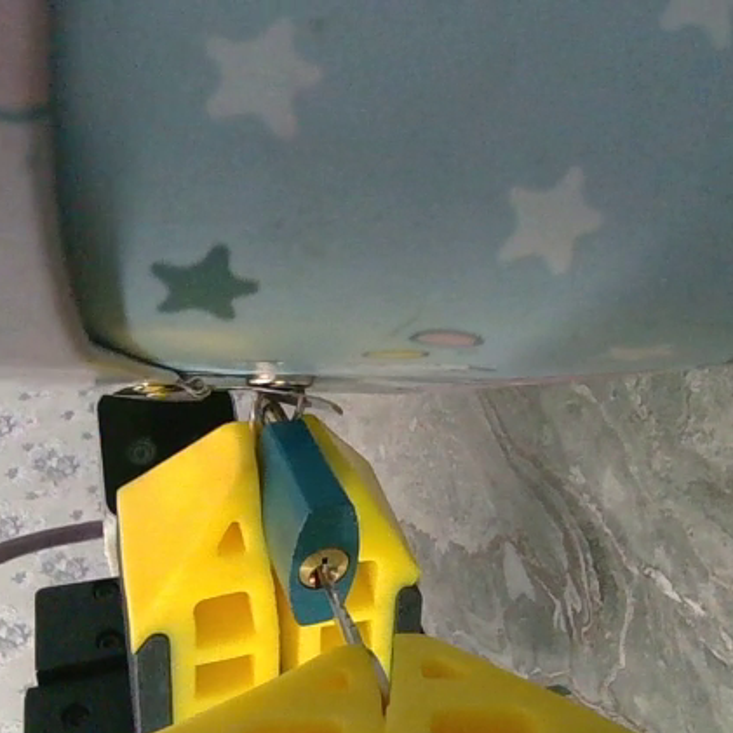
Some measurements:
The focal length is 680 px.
* **the tiny dark teal padlock actual length (cm):** 3
* **sensor-to-tiny dark teal padlock distance (cm):** 10
